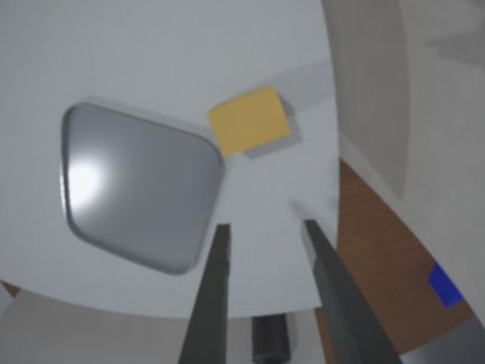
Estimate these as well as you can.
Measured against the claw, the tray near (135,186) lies left.
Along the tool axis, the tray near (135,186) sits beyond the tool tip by 5.2 in.
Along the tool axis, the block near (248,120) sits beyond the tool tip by 3.3 in.
